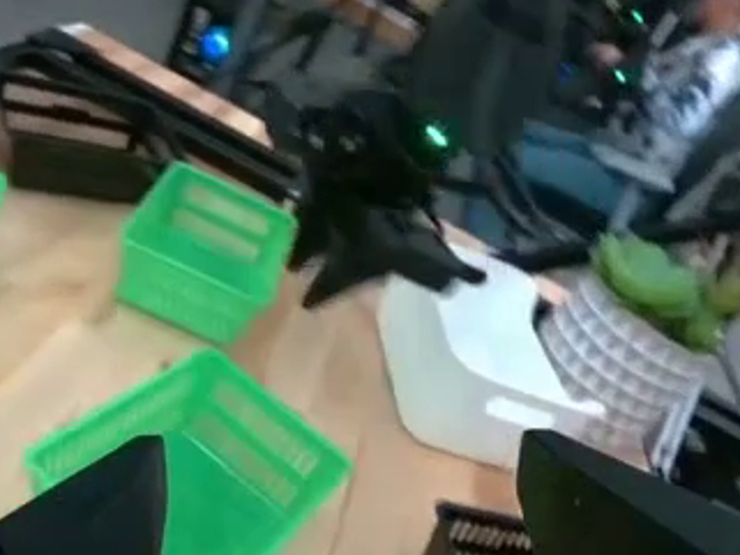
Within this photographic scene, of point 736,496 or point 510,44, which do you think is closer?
point 510,44

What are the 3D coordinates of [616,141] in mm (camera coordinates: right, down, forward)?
(694, -383, 2280)

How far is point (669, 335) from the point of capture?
0.655 m

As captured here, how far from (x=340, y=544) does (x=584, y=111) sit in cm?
208.2

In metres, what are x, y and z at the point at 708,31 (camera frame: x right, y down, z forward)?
(0.927, -0.677, 2.263)

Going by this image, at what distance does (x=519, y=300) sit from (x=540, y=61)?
37.8cm

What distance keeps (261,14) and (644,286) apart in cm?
164.2

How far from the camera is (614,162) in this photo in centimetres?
226.6

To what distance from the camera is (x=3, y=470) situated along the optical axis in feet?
1.202

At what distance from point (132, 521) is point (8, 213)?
1.747ft

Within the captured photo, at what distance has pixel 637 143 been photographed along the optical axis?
2267 mm

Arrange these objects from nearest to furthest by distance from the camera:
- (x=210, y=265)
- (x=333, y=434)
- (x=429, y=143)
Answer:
(x=429, y=143) → (x=333, y=434) → (x=210, y=265)

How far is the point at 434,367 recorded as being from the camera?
22.13 inches

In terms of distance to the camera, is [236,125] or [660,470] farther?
[236,125]

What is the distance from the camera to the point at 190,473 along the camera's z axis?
0.431 m

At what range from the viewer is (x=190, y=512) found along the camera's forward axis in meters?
0.409

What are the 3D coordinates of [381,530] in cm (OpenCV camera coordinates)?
(0.7, 16.5, 47.7)

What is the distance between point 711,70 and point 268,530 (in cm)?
219.9

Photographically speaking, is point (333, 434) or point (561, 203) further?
point (561, 203)

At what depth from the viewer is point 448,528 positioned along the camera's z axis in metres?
0.432

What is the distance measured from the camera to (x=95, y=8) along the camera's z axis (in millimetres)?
3294

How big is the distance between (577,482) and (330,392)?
487mm

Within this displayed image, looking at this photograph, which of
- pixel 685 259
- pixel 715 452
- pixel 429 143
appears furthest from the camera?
pixel 715 452
